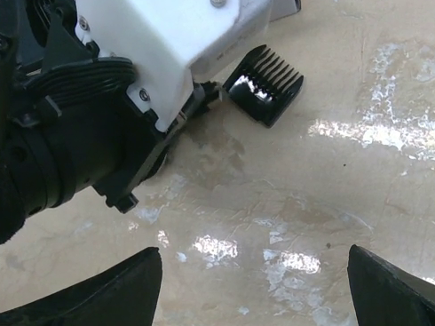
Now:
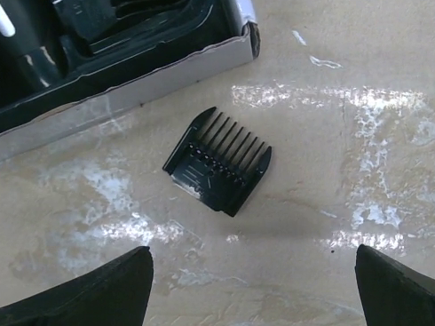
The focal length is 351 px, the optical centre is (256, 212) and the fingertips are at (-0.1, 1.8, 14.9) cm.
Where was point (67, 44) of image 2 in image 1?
out of view
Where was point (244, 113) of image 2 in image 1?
[286, 50]
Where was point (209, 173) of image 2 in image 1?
[254, 92]
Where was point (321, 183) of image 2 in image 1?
[340, 107]
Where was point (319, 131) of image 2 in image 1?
[341, 67]
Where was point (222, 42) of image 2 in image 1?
out of view
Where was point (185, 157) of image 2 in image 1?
[238, 78]
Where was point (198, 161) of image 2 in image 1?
[247, 82]
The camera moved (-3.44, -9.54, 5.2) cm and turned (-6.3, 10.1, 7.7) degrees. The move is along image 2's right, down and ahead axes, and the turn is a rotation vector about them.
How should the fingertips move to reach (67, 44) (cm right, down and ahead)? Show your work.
In image 1: out of view, so can't triangulate
Estimated depth ≈ 14.4 cm
Right of the camera ≈ -7.9 cm
Down from the camera ≈ -7.0 cm
Offset = (right, down, depth) − fingertips = (-7.9, -7.0, 14.4) − (-0.1, 1.8, 14.9) = (-7.8, -8.8, -0.5) cm
Between the fingers? no
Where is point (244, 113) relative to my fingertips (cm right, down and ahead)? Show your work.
In image 1: (286, 50)
Lens distortion: small
Without the rotation = (286, 50) rotated by (6.3, -10.1, -7.7) degrees = (198, 1)
Parallax in y = 1 − 113 = -112 px
Pixels from centre = 1 − 212 = -211 px
Depth = (focal length × move down − pixels from centre × move ahead) / parallax = (351 × (-9.54) − (-211) × 5.2) / (-112) = (-3348.54 − (-1097.2)) / (-112) = -2251.34 / (-112) = 20.1 cm
Right of the camera = (x − centre x) × depth / focal length = (244 − 256) × 20.1 / 351 = -0.7 cm
Down from the camera = (y − centre y) × depth / focal length = (113 − 212) × 20.1 / 351 = -5.7 cm
Offset = (right, down, depth) − fingertips = (-0.7, -5.7, 20.1) − (-0.1, 1.8, 14.9) = (-0.6, -7.5, 5.2) cm
Between the fingers? no
